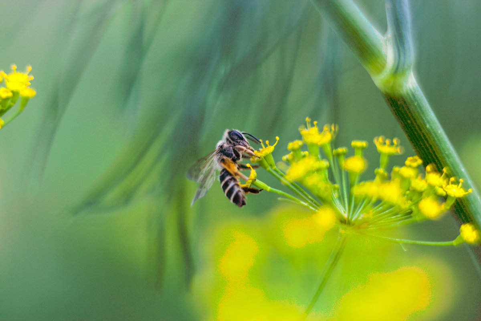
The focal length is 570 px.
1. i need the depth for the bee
73 mm.
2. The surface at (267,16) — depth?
62 mm.
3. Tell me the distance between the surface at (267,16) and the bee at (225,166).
21 mm.
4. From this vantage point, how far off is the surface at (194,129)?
54 mm.
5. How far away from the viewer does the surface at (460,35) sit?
66 mm.
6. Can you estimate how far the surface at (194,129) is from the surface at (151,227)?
11 mm.
